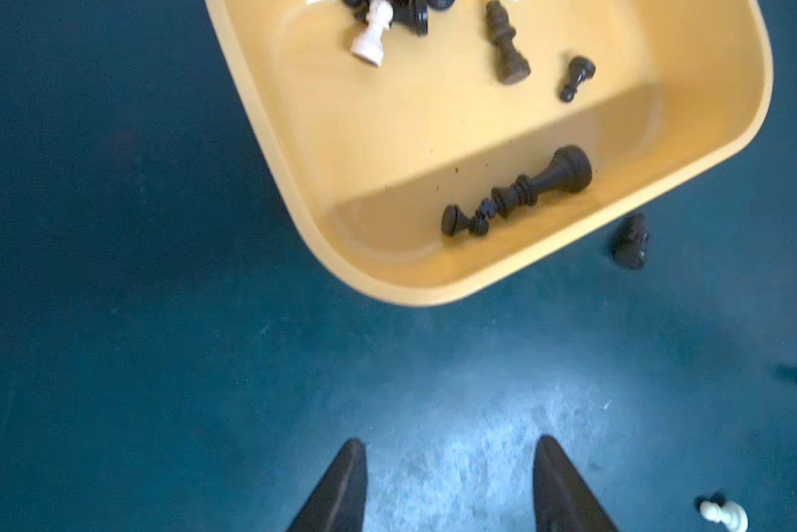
Prompt: Q: lateral offset of the brown pawn @ <511, 66> from the end effector's fingertips.
[A] 34 mm left
[B] 34 mm right
Response: [B] 34 mm right

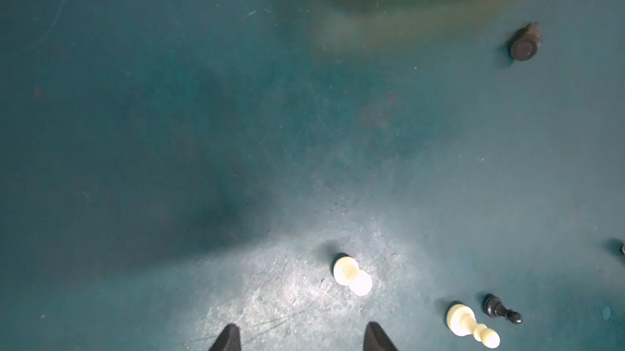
Prompt: Q: lateral offset of the small cream-white plastic pawn @ <350, 276> from the end effector's fingertips.
[A] 30 mm left
[B] 30 mm right
Response: [B] 30 mm right

